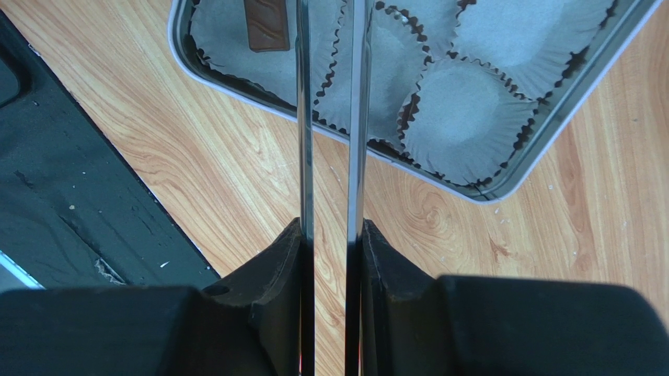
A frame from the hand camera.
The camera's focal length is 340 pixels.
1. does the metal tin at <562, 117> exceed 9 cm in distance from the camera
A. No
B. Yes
B
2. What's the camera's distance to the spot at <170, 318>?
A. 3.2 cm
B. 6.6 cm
A
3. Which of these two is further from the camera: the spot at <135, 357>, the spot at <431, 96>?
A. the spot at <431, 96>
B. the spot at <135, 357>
A
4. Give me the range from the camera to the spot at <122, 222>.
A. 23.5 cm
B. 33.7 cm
A
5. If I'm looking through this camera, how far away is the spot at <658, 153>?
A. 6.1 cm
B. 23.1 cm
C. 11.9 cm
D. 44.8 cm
B
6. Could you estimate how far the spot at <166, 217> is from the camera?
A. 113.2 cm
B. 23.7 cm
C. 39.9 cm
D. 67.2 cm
B
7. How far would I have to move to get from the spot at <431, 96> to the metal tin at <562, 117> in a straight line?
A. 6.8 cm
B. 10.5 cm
A
